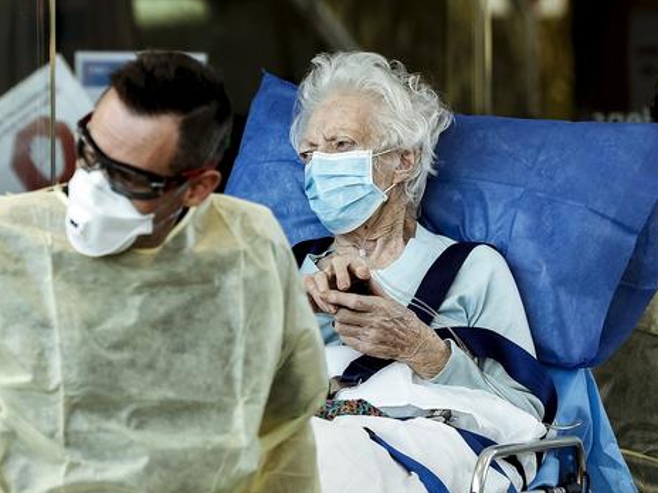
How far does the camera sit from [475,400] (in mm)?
6553

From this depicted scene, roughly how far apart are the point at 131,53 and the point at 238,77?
473 mm

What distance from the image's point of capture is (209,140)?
15.3ft

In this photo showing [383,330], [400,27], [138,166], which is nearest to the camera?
[138,166]

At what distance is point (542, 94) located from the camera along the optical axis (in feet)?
34.8

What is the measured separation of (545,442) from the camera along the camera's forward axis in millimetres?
6288

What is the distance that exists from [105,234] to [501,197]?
9.47 feet

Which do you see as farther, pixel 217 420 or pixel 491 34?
pixel 491 34

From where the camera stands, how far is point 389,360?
6.64m

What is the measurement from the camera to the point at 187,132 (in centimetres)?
459

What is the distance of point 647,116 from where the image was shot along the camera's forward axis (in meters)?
10.3

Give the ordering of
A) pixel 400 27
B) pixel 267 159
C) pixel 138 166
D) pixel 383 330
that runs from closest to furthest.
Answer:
pixel 138 166
pixel 383 330
pixel 267 159
pixel 400 27

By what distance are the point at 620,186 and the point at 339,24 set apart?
12.2ft

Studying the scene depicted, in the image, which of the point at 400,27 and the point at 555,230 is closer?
the point at 555,230

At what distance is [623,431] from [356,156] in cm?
119

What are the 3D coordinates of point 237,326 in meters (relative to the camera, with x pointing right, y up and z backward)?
(-0.15, -0.13, -4.80)

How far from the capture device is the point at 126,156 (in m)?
4.53

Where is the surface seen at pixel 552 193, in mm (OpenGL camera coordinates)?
(546, 130, -7160)

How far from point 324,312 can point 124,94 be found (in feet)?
7.29

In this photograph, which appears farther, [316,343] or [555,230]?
[555,230]

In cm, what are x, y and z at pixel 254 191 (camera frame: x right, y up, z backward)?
(-19, 14, -763)

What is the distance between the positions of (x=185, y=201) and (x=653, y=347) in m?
3.03

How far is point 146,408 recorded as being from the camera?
4646 millimetres
